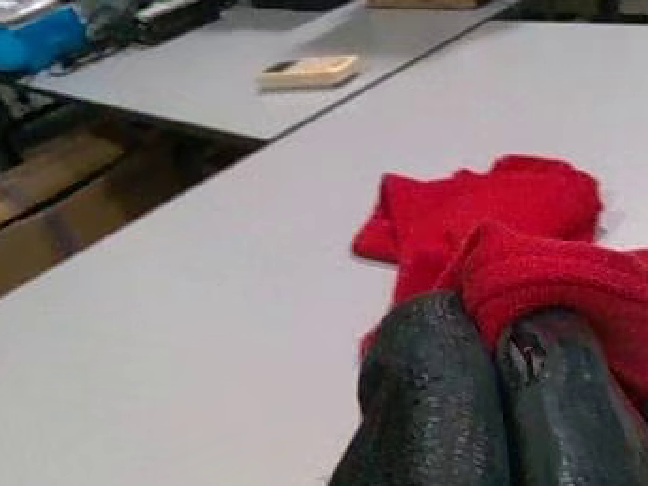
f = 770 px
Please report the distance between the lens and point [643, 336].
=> 8.3 centimetres
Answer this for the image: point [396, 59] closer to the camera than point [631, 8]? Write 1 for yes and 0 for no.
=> 1
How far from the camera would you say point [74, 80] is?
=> 123.2 centimetres
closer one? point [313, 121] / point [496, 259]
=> point [496, 259]
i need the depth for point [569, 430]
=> 6.1 centimetres
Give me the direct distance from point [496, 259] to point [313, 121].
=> 71.7 centimetres
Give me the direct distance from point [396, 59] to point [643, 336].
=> 80.3 centimetres
